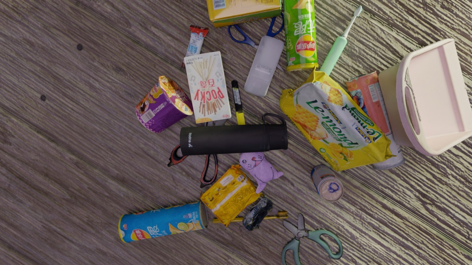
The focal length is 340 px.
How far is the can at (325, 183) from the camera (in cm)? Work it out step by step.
Opposite edges: (313, 167), (338, 199)
Actual span parallel to the image plane ~ 9.1 cm
Apparent span = sqrt((338 - 313)**2 + (199 - 167)**2) = 41 px
Distance from the camera = focal length * actual span / apparent span = 340 * 9.1 / 41 = 75.5 cm
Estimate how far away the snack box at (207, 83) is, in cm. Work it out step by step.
Opposite edges: (201, 53), (213, 120)
Actual span parallel to the image plane ~ 15.9 cm
Apparent span = sqrt((213 - 201)**2 + (120 - 53)**2) = 68 px
Distance from the camera = focal length * actual span / apparent span = 340 * 15.9 / 68 = 79.5 cm
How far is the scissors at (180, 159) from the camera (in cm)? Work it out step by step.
Opposite edges: (213, 120), (201, 187)
Actual span parallel to the image plane ~ 16.9 cm
Apparent span = sqrt((213 - 201)**2 + (187 - 120)**2) = 68 px
Distance from the camera = focal length * actual span / apparent span = 340 * 16.9 / 68 = 84.5 cm
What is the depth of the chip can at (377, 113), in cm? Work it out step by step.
Opposite edges: (361, 76), (390, 168)
Actual span parallel to the image plane ~ 21.9 cm
Apparent span = sqrt((390 - 361)**2 + (168 - 76)**2) = 96 px
Distance from the camera = focal length * actual span / apparent span = 340 * 21.9 / 96 = 77.6 cm
